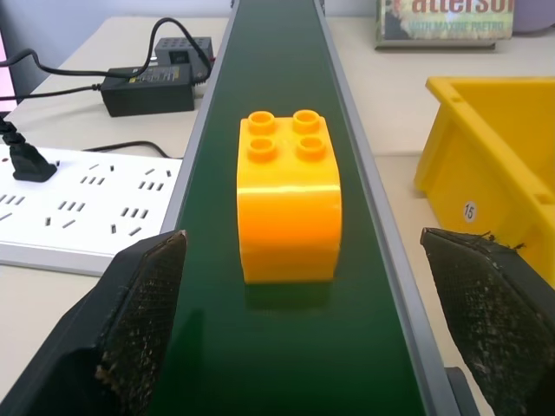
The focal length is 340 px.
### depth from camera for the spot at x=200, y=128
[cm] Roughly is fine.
20 cm from the camera.

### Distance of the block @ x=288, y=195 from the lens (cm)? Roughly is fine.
Looks like 11 cm.

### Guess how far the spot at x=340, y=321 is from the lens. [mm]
Depth: 112 mm.

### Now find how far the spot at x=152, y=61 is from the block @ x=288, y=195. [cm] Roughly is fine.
approx 39 cm

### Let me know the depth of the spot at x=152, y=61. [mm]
It's 419 mm away.

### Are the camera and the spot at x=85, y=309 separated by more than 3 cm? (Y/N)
Y

